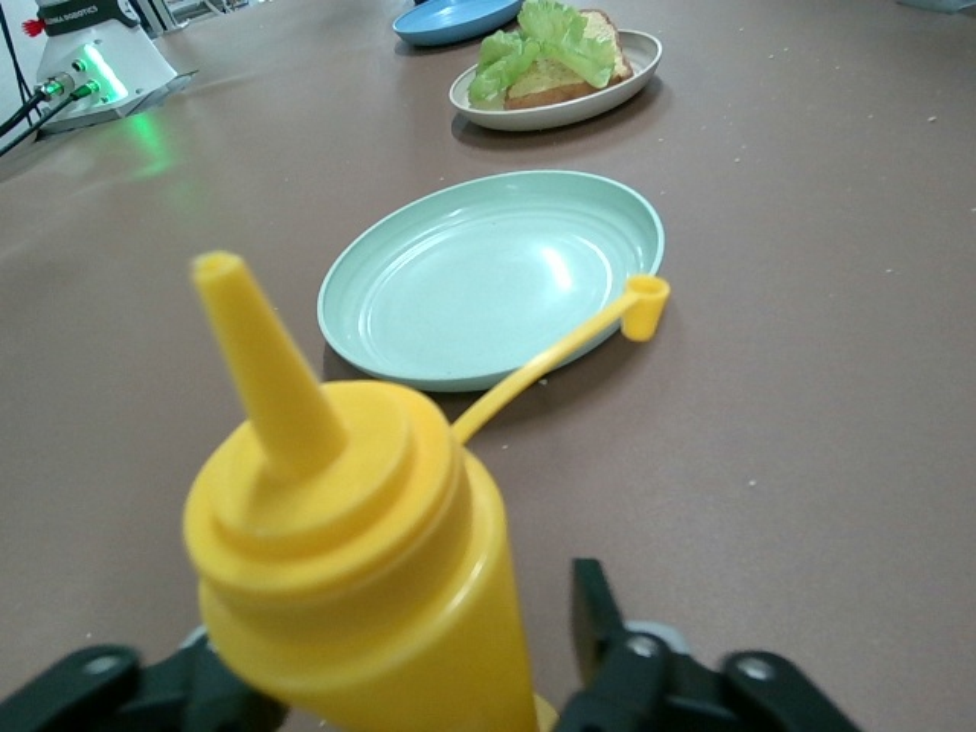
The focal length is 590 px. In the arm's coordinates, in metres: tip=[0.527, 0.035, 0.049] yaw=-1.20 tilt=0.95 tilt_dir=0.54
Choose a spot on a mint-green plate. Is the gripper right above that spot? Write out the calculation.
Mint-green plate: at (488, 282)
Going straight down, the gripper lands at: (497, 657)
Error right in the picture ≈ 0.000 m
Error up in the picture ≈ 0.213 m
Picture right, in the arm's axes = (cos(yaw), sin(yaw)) = (cos(-1.20), sin(-1.20)) = (0.362, -0.932)
Picture up, in the arm's axes = (-sin(yaw), cos(yaw)) = (0.932, 0.362)
Move = error right × picture right + error up × picture up = 0.000 × (0.362, -0.932) + 0.213 × (0.932, 0.362) = (0.199, 0.077) m
Goal = tip + move = (0.527, 0.035) + (0.199, 0.077) = (0.726, 0.112) m
Length of the move = √(0.199² + 0.077²) = 0.213 m
Lined up (within 0.02 m)? 0.213 ≥ 0.02, so no
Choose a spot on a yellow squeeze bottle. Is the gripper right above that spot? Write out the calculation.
Yellow squeeze bottle: at (360, 566)
Going straight down, the gripper lands at: (497, 657)
Error right in the picture ≈ 0.014 m, ignoring height (the point only appears left of the landing spot because of the viewpoint)
Error up in the picture ≈ -0.043 m, ignoring height (the point only appears above the landing spot because of the viewpoint)
Picture right, in the arm's axes = (cos(yaw), sin(yaw)) = (cos(-1.20), sin(-1.20)) = (0.362, -0.932)
Picture up, in the arm's axes = (-sin(yaw), cos(yaw)) = (0.932, 0.362)
Move = error right × picture right + error up × picture up = 0.014 × (0.362, -0.932) + (-0.043) × (0.932, 0.362) = (-0.035, -0.029) m
Goal = tip + move = (0.527, 0.035) + (-0.035, -0.029) = (0.492, 0.006) m
Length of the move = √((-0.035)² + (-0.029)²) = 0.045 m
Lined up (within 0.02 m)? 0.045 ≥ 0.02, so no
